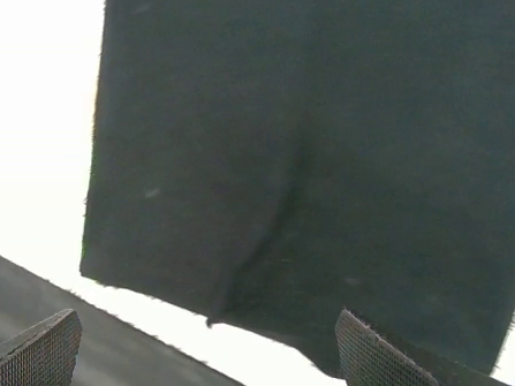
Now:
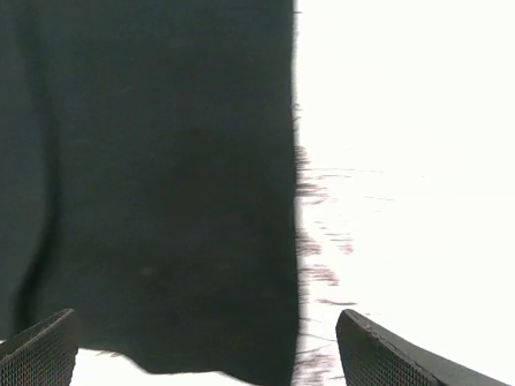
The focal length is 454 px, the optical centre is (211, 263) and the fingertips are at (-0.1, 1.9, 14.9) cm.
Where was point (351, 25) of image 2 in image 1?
out of view
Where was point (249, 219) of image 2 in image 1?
[477, 261]
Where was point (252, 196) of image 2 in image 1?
[489, 242]
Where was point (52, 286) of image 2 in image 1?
[255, 271]
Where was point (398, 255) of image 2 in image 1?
out of view
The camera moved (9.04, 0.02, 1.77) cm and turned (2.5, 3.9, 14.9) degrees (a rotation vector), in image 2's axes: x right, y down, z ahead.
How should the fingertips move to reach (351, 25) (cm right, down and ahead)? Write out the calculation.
Same point in image 1: out of view, so can't triangulate
Estimated depth ≈ 17.5 cm
Right of the camera ≈ 5.5 cm
Down from the camera ≈ -9.3 cm
From the fingertips = (right, down, depth) − fingertips = (5.5, -9.3, 17.5) − (-0.1, 1.9, 14.9) = (5.6, -11.2, 2.6) cm
Between the fingers? no
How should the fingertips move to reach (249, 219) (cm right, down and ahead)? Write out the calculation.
Same point in image 1: (477, 261)
Lens distortion: small
With the camera's turn undone = (477, 261) rotated by (-2.5, -3.9, -14.9) degrees = (430, 218)
Disparity in x = 430 − 249 = 181 px
Pixels from centre = 430 − 211 = 219 px
Depth = (focal length × move right − pixels from centre × move ahead) / disparity = (454 × 9.04 − 219 × 1.77) / 181 = (4104.16 − 387.63) / 181 = 3716.53 / 181 = 20.5 cm
Right of the camera = (x − centre x) × depth / focal length = (249 − 211) × 20.5 / 454 = 1.7 cm
Down from the camera = (y − centre y) × depth / focal length = (219 − 263) × 20.5 / 454 = -2.0 cm
From the fingertips = (right, down, depth) − fingertips = (1.7, -2.0, 20.5) − (-0.1, 1.9, 14.9) = (1.8, -3.9, 5.6) cm
Between the fingers? no
